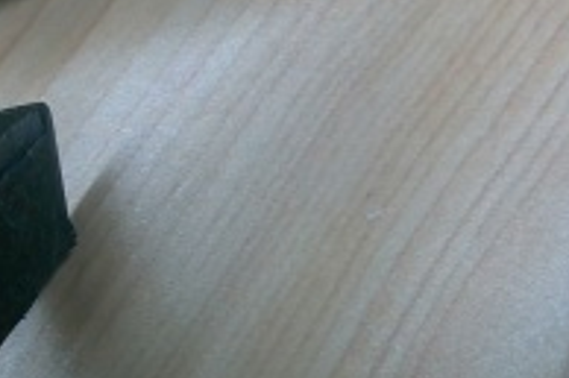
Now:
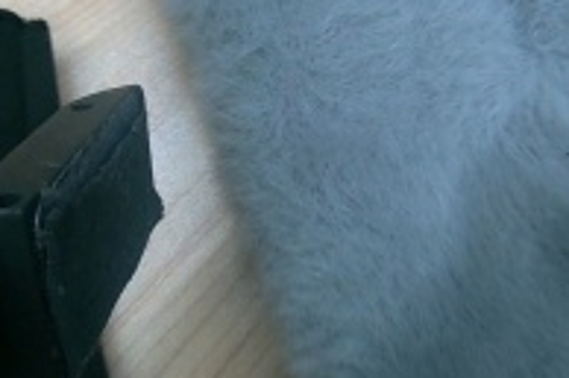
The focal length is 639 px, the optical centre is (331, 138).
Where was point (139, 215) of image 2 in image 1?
on the gripper
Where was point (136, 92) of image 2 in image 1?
on the gripper
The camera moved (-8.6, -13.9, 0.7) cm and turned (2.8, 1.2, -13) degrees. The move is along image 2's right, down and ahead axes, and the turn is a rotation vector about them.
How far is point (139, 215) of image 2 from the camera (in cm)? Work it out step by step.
Same point in image 1: it moves with the camera, so can't triangulate
Depth ~ 10.0 cm
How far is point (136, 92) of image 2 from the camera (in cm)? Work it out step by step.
Same point in image 1: it moves with the camera, so can't triangulate
Depth ~ 10.1 cm
